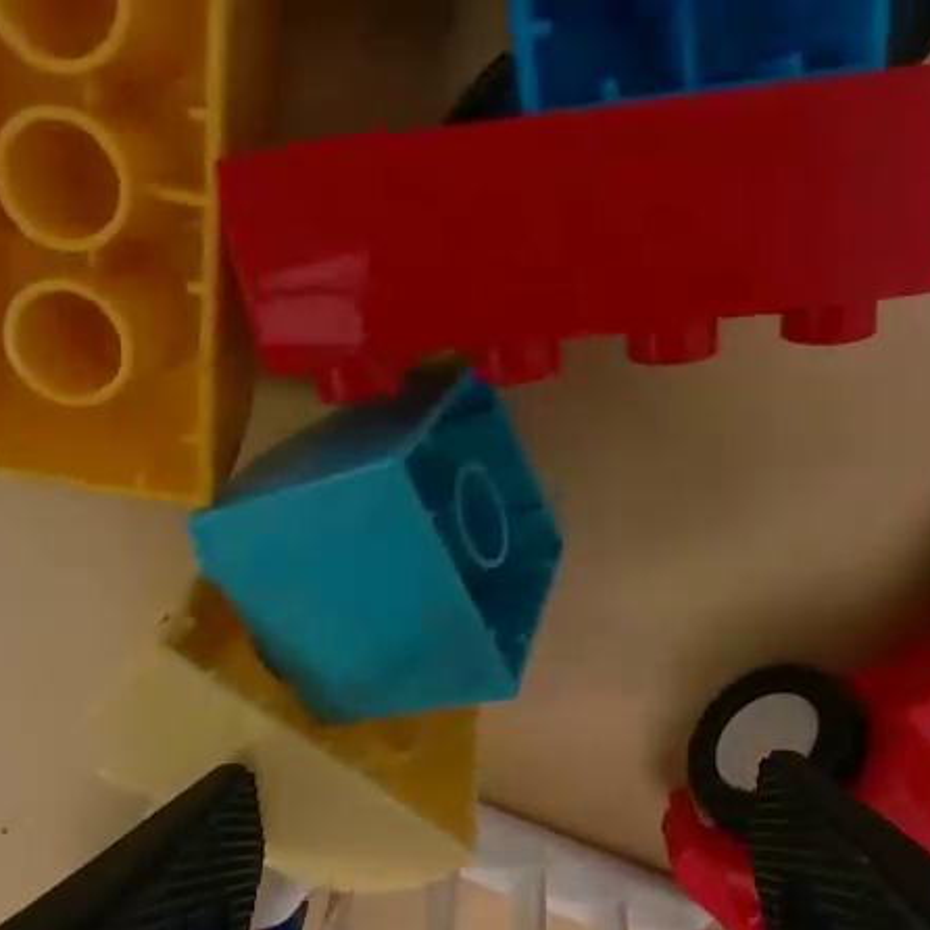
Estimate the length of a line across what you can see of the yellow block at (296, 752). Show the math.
Real span ~ 4.5 cm
Endpoints: (136, 677), (472, 836)
Span in the image = sqrt((472 - 136)**2 + (836 - 677)**2) = 372 px
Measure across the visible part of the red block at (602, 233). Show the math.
Real span ~ 2.0 cm
Endpoints: (587, 111), (615, 333)
Span in the image = sqrt((615 - 587)**2 + (333 - 111)**2) = 224 px
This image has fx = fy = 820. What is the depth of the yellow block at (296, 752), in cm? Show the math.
Distance = focal length * real span / span in the image = 820 * 4.5 / 372 = 9.9 cm
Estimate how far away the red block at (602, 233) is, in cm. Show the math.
Distance = focal length * real span / span in the image = 820 * 2.0 / 224 = 7.3 cm
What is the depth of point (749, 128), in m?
0.072
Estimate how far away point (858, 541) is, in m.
0.123
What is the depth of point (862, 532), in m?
0.123
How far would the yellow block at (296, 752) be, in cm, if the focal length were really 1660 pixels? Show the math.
Distance = focal length * real span / span in the image = 1660 * 4.5 / 372 = 20.1 cm
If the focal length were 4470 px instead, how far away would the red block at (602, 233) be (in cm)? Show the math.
Distance = focal length * real span / span in the image = 4470 * 2.0 / 224 = 39.9 cm
